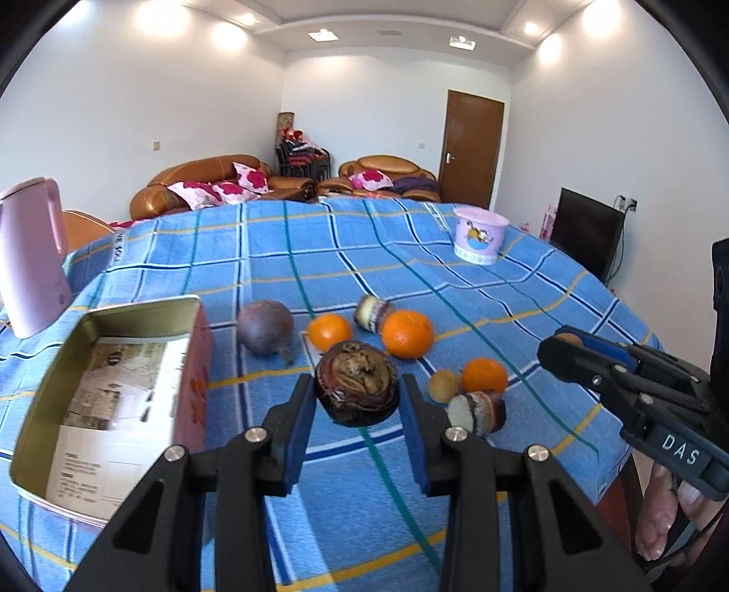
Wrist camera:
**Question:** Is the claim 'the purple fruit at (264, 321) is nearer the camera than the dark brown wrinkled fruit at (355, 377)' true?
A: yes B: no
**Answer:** B

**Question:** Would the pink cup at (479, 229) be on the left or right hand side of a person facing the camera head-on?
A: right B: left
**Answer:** B

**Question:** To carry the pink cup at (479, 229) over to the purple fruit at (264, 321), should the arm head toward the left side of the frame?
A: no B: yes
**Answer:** B

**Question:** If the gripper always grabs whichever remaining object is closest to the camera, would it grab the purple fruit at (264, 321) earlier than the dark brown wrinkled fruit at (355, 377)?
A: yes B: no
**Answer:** B

